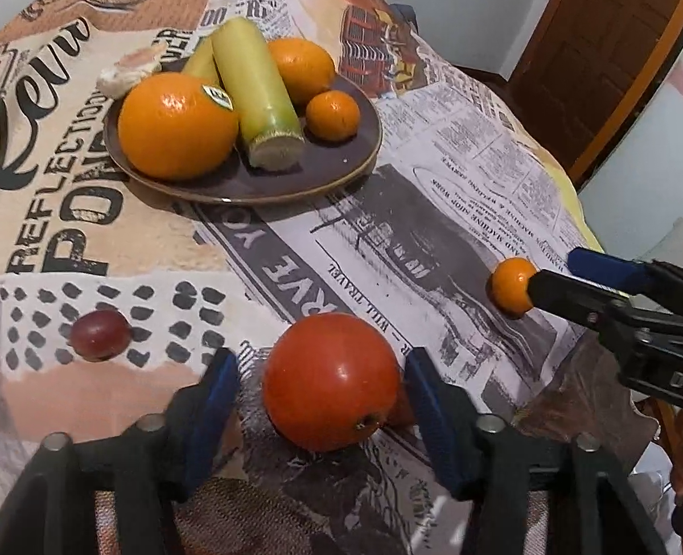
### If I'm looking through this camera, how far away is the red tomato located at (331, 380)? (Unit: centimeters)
10.2 cm

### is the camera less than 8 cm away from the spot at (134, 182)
No

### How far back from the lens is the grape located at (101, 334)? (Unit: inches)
4.7 in

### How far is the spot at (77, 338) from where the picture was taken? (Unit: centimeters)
11.3 cm

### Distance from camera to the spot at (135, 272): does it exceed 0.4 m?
No

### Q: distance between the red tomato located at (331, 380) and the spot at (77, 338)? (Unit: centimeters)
10.7 cm

